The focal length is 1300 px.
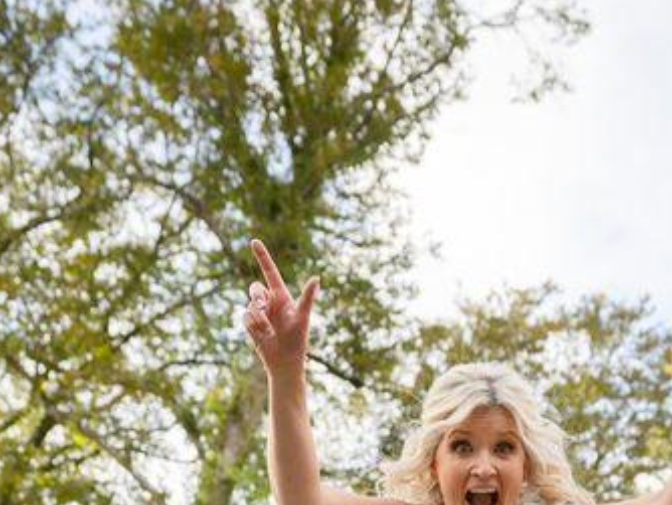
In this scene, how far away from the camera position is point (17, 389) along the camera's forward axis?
15.6 m

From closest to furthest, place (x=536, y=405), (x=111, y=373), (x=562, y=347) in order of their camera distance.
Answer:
1. (x=536, y=405)
2. (x=111, y=373)
3. (x=562, y=347)

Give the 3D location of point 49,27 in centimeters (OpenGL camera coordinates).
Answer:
(-311, 245, -1449)

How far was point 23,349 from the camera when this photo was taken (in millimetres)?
12961

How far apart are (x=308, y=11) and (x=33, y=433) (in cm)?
590

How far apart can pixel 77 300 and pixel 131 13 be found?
331cm

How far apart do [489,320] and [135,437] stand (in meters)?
4.55

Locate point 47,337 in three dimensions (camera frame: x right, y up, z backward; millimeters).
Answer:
(-2823, -831, -13003)

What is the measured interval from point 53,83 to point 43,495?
4483 mm

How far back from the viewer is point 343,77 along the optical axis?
575 inches

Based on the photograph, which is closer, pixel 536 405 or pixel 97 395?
pixel 536 405

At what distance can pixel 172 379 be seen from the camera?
1394 centimetres

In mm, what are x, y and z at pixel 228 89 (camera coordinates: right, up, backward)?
(-1150, 1749, -14177)

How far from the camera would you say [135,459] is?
13848 millimetres

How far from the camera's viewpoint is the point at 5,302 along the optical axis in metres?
12.9

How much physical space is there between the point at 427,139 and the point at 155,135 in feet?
10.2

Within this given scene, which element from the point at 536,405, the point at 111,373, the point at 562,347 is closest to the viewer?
the point at 536,405

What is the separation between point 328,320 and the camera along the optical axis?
14.2 meters

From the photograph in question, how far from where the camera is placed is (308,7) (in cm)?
1500

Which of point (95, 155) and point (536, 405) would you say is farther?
point (95, 155)

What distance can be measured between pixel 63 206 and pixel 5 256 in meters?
0.79

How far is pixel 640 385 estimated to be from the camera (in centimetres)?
1715
